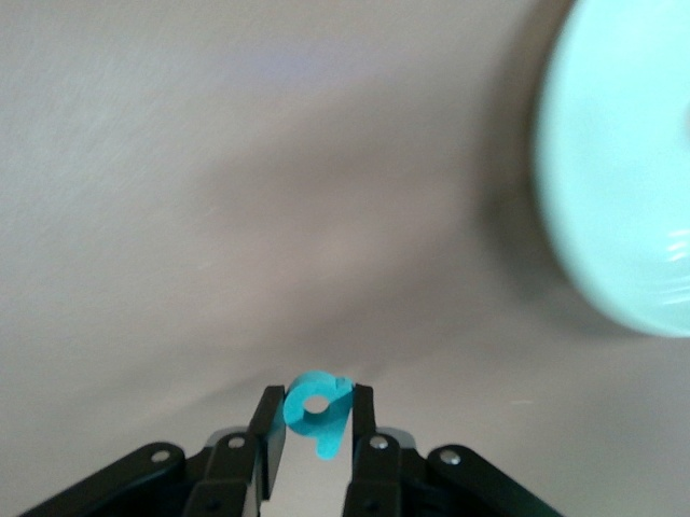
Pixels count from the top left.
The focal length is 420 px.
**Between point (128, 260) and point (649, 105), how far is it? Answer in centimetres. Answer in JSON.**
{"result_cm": 24.4}

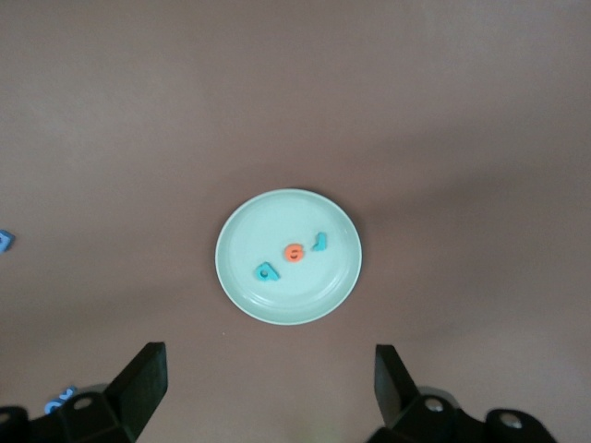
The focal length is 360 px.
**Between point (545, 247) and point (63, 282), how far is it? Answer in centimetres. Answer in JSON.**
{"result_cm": 70.4}

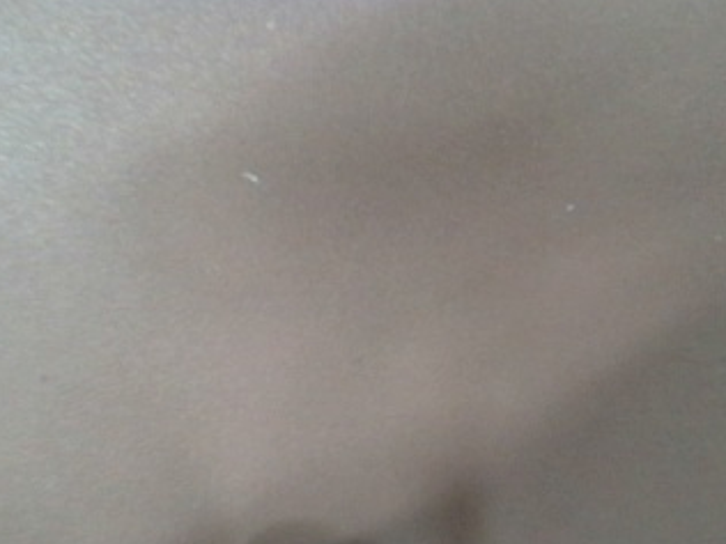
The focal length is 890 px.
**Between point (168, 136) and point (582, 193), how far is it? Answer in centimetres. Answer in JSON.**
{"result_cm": 6.9}

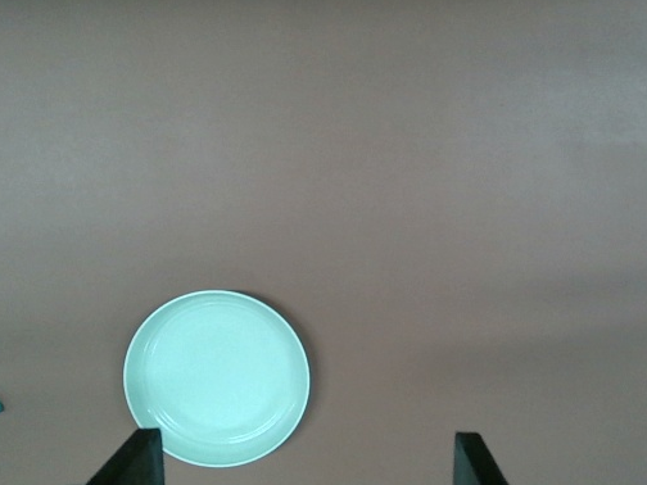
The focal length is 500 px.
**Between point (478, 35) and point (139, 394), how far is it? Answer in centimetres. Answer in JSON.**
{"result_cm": 53.1}

